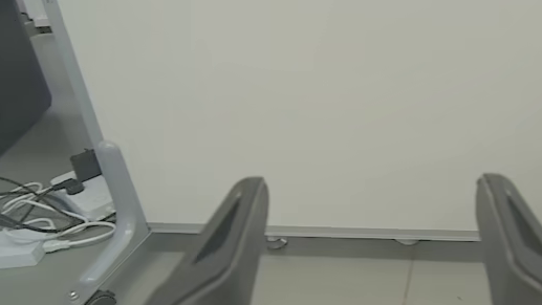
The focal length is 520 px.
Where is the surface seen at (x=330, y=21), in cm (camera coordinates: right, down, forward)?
(7.7, -17.3, 67.4)

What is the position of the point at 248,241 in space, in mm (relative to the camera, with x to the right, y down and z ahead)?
(-4, 16, 96)

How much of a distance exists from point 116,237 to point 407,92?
536 millimetres

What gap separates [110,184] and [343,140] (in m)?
0.400

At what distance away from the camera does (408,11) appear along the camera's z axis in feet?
2.087

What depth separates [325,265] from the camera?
87.6 cm

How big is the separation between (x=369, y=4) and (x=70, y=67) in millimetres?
467

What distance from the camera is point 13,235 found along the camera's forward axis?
1119 mm

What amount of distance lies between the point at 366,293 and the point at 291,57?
1.233ft

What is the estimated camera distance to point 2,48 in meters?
1.643

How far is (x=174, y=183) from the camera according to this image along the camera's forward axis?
0.899m

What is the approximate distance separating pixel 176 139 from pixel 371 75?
0.330m

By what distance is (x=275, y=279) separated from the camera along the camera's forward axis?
0.873 metres

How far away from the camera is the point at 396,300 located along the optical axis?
2.547ft

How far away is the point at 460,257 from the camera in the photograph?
828 mm

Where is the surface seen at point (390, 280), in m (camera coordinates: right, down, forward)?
(0.186, 0.200, 0.816)

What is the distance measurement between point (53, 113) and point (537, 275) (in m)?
1.924

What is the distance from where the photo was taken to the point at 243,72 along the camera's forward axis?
2.468 ft
